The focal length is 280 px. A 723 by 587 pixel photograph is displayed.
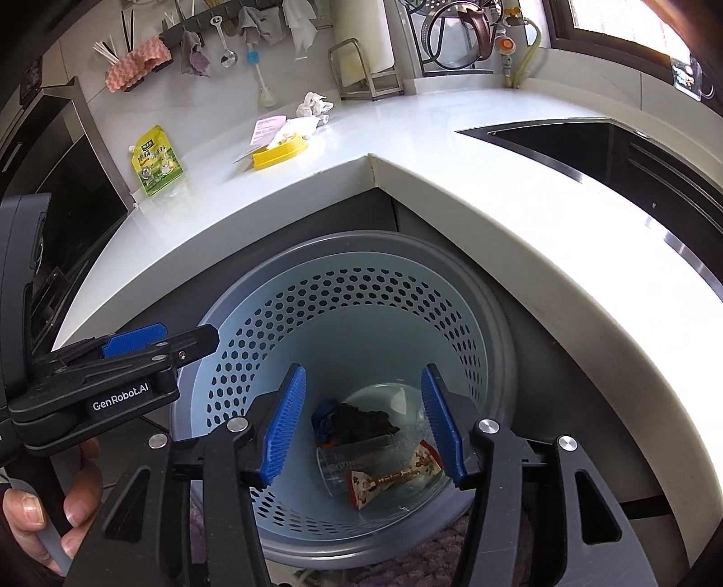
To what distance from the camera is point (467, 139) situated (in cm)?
21.1

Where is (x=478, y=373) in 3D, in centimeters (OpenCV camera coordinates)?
(8.3, 4.6, 18.3)

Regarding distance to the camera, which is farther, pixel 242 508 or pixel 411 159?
pixel 411 159

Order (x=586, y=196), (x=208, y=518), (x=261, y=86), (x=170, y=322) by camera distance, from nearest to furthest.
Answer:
(x=208, y=518) < (x=586, y=196) < (x=170, y=322) < (x=261, y=86)

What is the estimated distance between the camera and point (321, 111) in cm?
36.5

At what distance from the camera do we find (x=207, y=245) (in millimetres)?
224

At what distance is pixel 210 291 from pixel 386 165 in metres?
0.21

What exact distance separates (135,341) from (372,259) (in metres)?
0.22

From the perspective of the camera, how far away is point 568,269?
9.4 centimetres

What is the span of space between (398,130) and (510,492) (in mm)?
331

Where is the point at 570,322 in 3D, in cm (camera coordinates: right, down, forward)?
(9.3, 0.6, 9.9)

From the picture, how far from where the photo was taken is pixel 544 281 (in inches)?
4.23

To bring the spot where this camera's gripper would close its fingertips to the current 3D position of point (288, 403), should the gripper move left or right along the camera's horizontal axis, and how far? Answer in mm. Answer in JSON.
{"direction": "left", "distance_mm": 28}

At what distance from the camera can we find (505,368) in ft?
0.44

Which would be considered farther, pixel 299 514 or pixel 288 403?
pixel 299 514

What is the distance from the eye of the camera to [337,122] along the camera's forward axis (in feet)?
1.24

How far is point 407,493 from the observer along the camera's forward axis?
0.27 meters

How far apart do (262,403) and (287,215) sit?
194 mm

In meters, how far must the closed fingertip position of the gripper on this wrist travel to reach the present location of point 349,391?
0.30

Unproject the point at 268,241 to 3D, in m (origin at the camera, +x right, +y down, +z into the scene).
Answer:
(-0.091, -0.065, 0.254)

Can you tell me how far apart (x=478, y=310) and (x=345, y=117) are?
417 millimetres

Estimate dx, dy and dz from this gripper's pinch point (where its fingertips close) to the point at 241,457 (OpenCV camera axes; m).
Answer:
(-0.035, 0.005, -0.065)

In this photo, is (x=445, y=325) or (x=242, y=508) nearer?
(x=242, y=508)

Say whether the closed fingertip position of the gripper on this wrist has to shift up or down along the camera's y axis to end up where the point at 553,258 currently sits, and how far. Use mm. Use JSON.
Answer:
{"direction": "up", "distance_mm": 59}

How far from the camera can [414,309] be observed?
0.916 feet

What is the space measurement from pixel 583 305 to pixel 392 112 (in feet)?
1.33

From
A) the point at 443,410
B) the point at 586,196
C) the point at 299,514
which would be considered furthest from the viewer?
the point at 299,514
